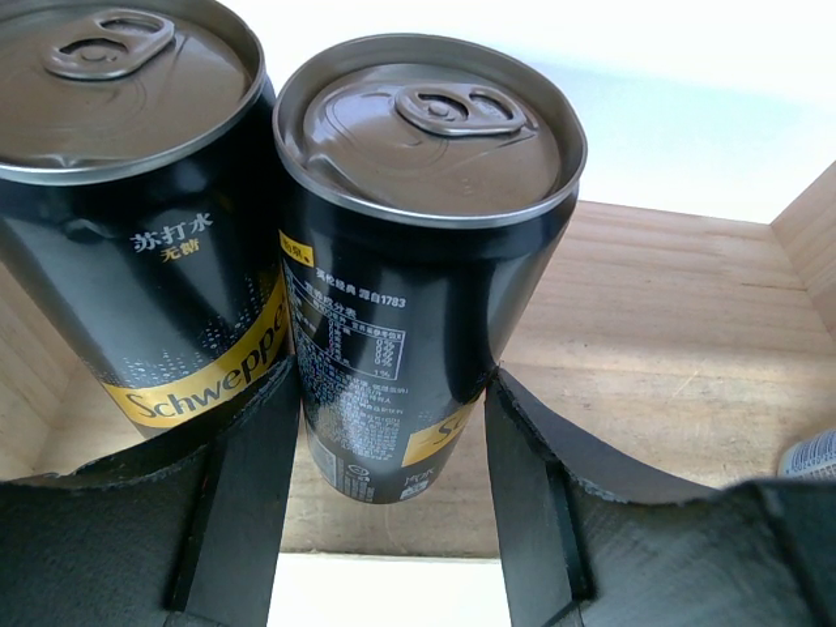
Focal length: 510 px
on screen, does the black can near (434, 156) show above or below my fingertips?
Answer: above
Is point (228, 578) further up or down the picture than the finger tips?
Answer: down
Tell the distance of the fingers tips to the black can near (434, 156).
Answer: 3.1 inches
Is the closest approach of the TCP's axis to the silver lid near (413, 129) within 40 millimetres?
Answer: no
